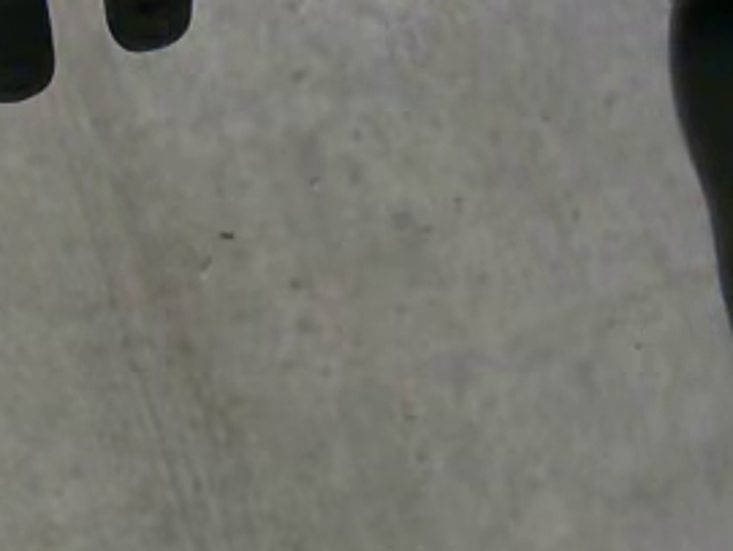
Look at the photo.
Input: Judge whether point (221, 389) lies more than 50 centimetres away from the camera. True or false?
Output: True
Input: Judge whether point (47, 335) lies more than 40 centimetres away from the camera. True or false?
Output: True
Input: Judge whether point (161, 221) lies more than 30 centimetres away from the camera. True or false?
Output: True
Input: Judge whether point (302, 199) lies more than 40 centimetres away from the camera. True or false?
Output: True
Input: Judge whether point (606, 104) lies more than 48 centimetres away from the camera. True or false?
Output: True
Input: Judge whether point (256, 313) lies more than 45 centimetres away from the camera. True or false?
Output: True
